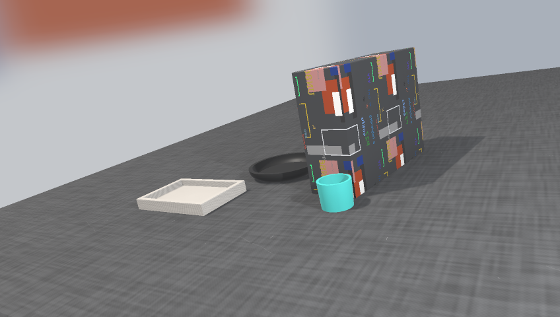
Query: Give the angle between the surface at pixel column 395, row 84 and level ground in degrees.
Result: 90°.
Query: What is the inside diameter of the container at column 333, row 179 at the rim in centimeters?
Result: 3.0 centimetres.
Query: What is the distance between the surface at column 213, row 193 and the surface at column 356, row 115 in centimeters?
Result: 20.0 centimetres.
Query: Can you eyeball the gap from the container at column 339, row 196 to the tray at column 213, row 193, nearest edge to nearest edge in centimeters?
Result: 12.1 centimetres.
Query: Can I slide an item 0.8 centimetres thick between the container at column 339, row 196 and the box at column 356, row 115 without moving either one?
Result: No.
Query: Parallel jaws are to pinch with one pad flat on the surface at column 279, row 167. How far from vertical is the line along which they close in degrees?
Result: 1°.
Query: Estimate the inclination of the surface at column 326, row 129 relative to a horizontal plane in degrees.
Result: 90°.
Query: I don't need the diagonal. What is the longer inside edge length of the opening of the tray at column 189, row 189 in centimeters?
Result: 10.2 centimetres.
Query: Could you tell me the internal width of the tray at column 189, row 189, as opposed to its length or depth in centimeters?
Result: 6.5 centimetres.
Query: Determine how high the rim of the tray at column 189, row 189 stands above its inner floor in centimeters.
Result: 0.8 centimetres.
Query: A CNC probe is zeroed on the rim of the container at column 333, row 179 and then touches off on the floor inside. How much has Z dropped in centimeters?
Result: 2.1 centimetres.
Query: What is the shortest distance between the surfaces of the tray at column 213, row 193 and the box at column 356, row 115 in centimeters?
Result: 9.3 centimetres.
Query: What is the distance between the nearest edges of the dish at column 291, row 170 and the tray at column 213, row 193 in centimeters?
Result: 2.1 centimetres.
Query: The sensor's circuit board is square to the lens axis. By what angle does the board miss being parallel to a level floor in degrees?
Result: 76°.
